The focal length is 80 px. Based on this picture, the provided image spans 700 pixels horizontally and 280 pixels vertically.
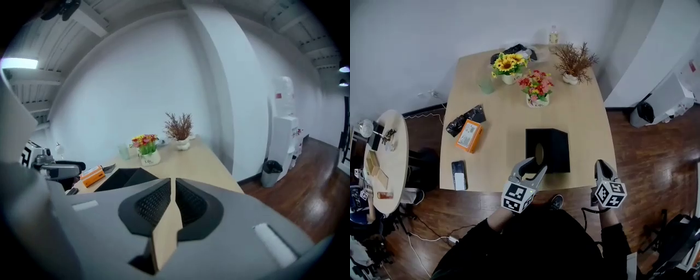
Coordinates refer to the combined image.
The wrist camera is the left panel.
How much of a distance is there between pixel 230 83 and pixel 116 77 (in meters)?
1.347

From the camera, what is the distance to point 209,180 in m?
0.282

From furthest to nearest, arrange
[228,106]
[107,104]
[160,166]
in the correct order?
[107,104] → [228,106] → [160,166]

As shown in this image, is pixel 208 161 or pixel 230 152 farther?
pixel 230 152

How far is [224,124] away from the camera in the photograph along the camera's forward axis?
82.8 cm

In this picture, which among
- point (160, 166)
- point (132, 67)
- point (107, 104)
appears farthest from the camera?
point (107, 104)

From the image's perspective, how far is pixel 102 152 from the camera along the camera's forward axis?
3.779 feet

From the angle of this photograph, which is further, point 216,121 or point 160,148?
point 216,121

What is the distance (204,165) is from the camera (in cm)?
37.6

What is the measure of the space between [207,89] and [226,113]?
343 millimetres

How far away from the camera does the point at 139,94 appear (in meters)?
0.879

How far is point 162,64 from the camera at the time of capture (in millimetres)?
762

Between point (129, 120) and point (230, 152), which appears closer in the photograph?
point (230, 152)

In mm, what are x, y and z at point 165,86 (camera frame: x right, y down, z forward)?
(-110, -591, 835)

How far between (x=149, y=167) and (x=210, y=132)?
78.7cm

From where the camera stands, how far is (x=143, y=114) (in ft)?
3.097

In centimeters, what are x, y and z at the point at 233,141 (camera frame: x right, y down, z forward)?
(57.2, 2.2, 71.8)

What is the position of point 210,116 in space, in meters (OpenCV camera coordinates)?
(0.410, -0.259, 0.894)

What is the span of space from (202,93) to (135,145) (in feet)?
2.794

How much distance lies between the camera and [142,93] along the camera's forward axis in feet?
2.864

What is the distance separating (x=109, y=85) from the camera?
2.782ft

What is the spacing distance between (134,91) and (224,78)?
99.4 centimetres

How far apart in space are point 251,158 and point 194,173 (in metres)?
0.859
